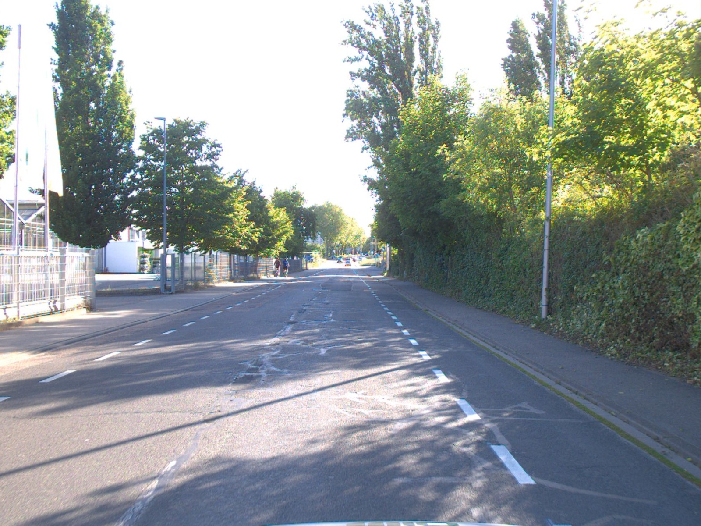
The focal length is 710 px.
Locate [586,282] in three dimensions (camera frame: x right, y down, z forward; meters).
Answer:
(4.52, 0.36, 13.44)

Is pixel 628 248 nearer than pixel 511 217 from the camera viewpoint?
Yes

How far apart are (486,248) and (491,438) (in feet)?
61.2

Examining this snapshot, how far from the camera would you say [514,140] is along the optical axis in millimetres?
20365

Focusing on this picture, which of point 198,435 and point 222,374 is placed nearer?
point 198,435

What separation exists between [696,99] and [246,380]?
624 centimetres

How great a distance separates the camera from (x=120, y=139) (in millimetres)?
30961

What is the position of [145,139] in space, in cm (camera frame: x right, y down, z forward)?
(-1025, -590, 3559)

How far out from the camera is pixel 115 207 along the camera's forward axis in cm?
3125

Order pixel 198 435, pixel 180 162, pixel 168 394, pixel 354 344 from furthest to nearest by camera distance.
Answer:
1. pixel 180 162
2. pixel 354 344
3. pixel 168 394
4. pixel 198 435

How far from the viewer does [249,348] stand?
1210cm

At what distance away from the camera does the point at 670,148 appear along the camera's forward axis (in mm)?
11581

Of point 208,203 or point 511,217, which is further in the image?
point 208,203

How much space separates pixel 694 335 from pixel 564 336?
15.6 feet

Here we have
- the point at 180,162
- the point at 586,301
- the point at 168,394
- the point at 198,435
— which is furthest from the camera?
the point at 180,162

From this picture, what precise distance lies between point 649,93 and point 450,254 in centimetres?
2264

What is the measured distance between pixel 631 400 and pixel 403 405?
8.34ft

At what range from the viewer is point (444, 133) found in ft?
91.7

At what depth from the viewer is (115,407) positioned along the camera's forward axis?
744 cm

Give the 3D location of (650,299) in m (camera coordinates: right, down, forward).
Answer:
(4.45, 0.52, 10.40)

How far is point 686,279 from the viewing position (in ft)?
30.7

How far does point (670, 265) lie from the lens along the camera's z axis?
968 centimetres

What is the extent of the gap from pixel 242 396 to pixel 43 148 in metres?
13.5
